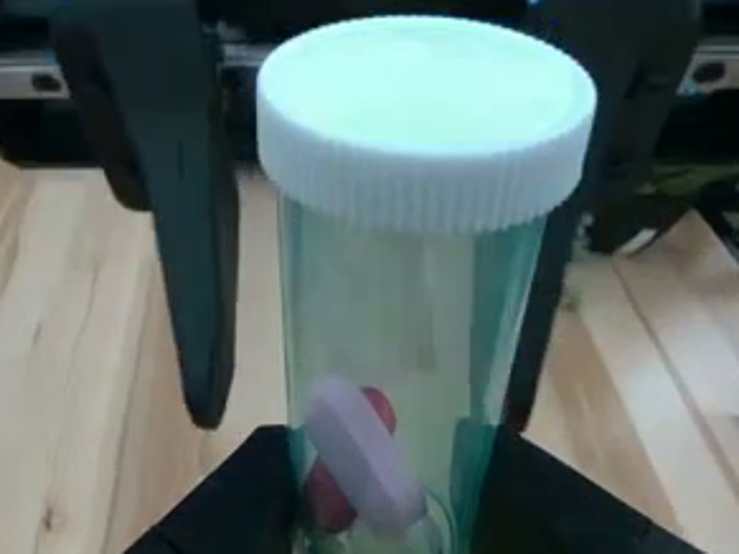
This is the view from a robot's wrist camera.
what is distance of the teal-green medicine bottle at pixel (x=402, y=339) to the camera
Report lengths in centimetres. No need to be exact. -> That's 7 cm.
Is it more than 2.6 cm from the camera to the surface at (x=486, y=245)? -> Yes
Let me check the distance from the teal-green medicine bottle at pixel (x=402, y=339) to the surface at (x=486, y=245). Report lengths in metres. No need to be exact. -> Around 0.01 m, point to point.
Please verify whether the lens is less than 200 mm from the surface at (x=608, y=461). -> No
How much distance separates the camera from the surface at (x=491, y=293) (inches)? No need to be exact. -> Approximately 3 in.
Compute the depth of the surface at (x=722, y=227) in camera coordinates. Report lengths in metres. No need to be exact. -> Its depth is about 0.64 m.
